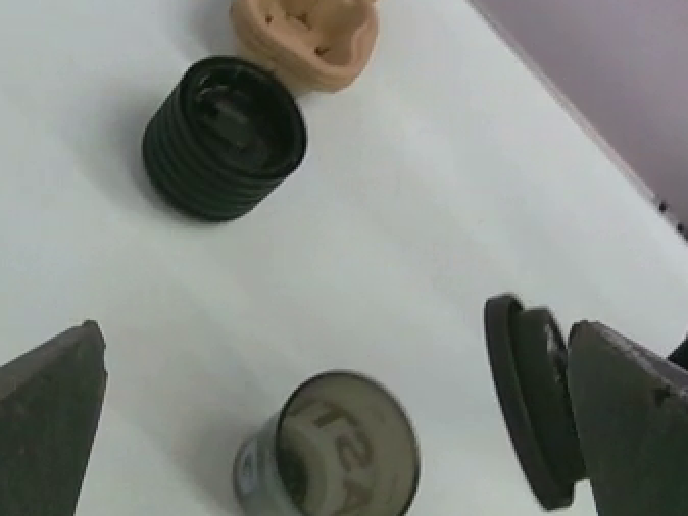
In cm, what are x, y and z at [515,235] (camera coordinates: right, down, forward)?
(15.1, -2.0, 70.2)

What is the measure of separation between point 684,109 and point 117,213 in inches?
24.12

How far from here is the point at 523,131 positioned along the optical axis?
0.770 metres

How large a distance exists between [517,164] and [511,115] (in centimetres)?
5.7

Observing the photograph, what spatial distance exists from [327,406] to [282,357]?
0.069 meters

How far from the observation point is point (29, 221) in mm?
482

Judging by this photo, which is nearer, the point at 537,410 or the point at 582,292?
the point at 537,410

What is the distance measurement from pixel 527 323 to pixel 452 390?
29.6 cm

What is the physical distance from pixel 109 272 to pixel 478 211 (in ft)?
1.085

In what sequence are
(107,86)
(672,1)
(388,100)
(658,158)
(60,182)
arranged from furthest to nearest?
(658,158) → (672,1) → (388,100) → (107,86) → (60,182)

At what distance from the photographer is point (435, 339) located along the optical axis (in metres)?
0.609

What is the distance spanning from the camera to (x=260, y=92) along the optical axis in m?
0.531

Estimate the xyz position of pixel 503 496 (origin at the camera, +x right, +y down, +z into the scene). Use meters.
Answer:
(0.116, 0.174, 0.582)

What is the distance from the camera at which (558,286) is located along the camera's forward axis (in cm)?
70.6

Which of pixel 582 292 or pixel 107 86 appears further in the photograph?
pixel 582 292

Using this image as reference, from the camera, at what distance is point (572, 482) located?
11.98 inches

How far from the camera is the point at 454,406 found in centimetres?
59.2

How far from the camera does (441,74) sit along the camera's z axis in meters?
0.741

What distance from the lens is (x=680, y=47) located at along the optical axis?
80.0cm

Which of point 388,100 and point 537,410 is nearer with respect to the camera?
point 537,410

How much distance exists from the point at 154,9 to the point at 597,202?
0.454 meters

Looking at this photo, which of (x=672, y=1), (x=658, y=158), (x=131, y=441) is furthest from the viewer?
(x=658, y=158)

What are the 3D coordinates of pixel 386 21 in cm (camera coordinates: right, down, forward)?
(3.9, -21.7, 72.9)
